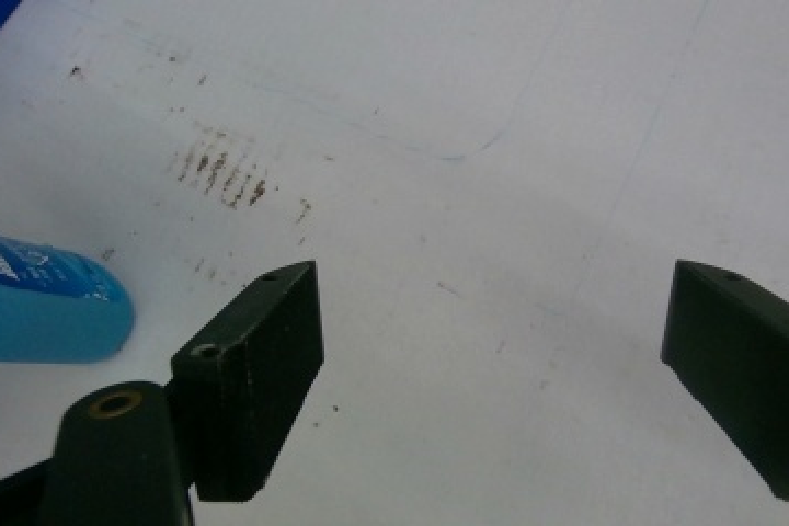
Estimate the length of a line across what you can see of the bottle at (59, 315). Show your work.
Physical span ≈ 5.9 cm
Edge pixels: (59, 250), (59, 362)
Apparent span = 362 - 250 = 112 px
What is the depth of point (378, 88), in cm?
28.6
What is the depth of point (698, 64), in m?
0.256
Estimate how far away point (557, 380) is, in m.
0.230
